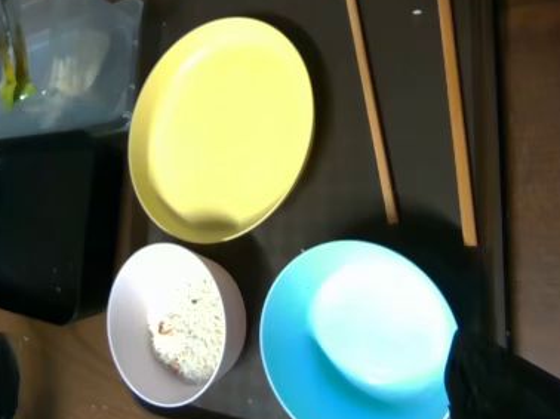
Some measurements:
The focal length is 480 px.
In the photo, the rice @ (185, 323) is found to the left of the gripper.
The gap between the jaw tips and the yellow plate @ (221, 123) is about 13 inches.
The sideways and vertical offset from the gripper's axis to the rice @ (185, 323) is 1 inch to the left and 7 inches down.
